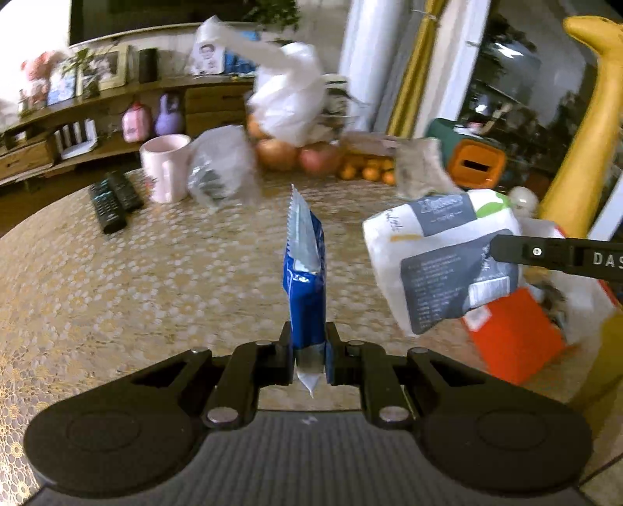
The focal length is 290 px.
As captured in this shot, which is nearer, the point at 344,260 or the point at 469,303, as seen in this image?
the point at 469,303

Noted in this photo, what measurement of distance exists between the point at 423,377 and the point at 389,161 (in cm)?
61.9

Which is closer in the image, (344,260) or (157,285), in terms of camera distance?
(157,285)

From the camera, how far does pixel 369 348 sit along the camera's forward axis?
0.095 meters

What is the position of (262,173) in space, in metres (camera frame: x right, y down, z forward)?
(-0.090, -0.167, 0.548)

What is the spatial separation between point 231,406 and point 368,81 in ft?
5.878

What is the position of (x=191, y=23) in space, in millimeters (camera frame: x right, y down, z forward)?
(-664, -1336, 1148)

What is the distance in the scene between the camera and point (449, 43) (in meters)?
1.152

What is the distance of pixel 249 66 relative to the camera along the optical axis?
1490mm

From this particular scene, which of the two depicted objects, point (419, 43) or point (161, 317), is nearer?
point (161, 317)

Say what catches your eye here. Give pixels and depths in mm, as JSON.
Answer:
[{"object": "blue foil sachet", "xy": [306, 280], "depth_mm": 101}]

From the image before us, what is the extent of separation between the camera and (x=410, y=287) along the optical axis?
0.609ft

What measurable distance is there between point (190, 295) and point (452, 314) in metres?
0.273

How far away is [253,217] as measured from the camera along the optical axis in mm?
442

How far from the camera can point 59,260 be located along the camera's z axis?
1.028 feet

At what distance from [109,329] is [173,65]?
1.758 meters

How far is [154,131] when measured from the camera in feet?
4.449

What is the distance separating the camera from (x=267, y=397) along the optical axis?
0.812 feet
